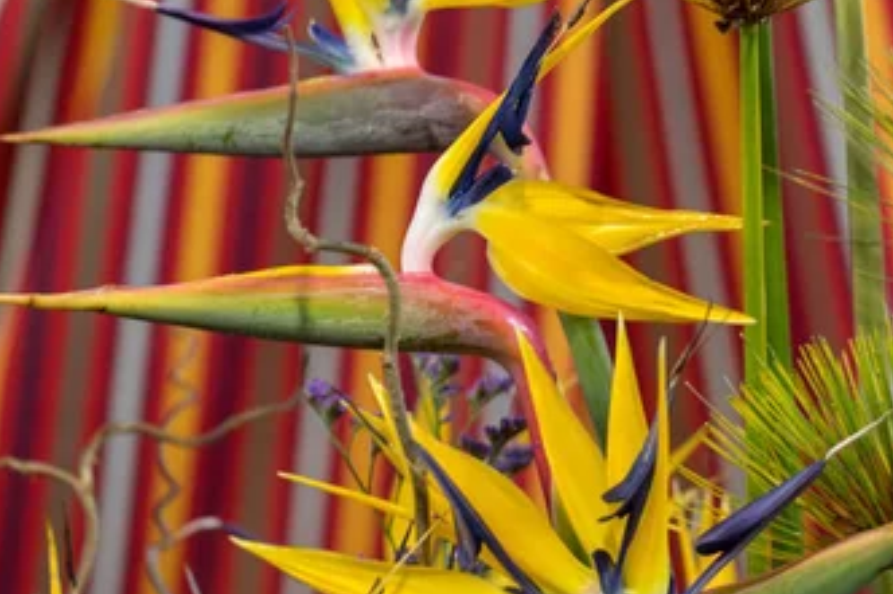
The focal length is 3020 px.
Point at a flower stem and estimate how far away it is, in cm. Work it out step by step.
Position in the image: (754, 197)
Opposite edges: (749, 25), (754, 377)
Size in the image = √((754 − 749)² + (377 − 25)²) = 352 px
True size ≈ 13.0 cm
Distance = focal length × true size ÷ size in the image = 3020 × 13.0 ÷ 352 = 111.5 cm
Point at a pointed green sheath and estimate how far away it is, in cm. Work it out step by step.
Position in the image: (313, 127)
Opposite edges: (1, 138), (490, 100)
Size in the image = √((490 − 1)² + (138 − 100)²) = 490 px
True size ≈ 17.5 cm
Distance = focal length × true size ÷ size in the image = 3020 × 17.5 ÷ 490 = 107.9 cm
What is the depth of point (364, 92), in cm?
107.6
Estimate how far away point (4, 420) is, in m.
1.651
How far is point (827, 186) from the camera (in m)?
1.573
